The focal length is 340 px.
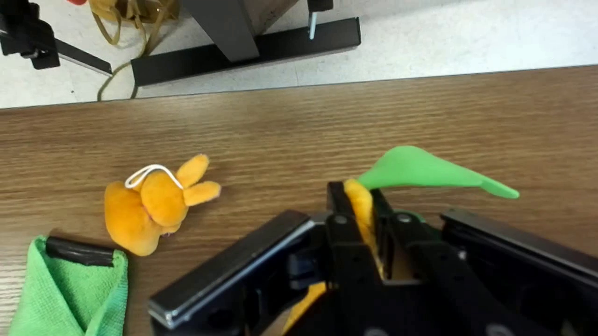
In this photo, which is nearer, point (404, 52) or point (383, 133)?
point (383, 133)

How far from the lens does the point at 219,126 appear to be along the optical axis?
27.1 centimetres

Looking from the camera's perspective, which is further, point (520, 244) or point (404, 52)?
point (404, 52)

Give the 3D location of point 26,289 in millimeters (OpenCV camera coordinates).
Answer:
(-210, 92, 263)

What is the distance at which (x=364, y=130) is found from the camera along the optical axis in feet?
0.89

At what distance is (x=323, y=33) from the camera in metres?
0.93

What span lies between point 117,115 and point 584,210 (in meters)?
0.38

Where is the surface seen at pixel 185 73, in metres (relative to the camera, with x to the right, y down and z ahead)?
(-0.317, -0.267, 0.948)

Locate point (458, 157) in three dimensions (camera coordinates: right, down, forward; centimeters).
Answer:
(12.5, -1.0, 27.1)

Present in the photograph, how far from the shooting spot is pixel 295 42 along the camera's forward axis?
93.5cm

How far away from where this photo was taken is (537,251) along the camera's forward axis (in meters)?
0.11

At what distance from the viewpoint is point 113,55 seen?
3.180ft

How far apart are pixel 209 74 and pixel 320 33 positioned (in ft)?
1.08

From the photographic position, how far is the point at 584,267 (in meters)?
0.10

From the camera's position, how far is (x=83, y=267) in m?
0.27

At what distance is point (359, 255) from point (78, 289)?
26.4 centimetres

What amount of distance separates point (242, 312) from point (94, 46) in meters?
1.12

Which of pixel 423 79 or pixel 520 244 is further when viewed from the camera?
pixel 423 79

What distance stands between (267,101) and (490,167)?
183 mm

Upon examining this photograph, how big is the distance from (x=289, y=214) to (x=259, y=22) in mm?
895

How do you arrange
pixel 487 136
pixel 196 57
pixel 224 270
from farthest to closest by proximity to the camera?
1. pixel 196 57
2. pixel 487 136
3. pixel 224 270

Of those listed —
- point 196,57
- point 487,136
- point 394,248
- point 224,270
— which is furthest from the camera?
point 196,57

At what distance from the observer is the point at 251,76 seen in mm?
968
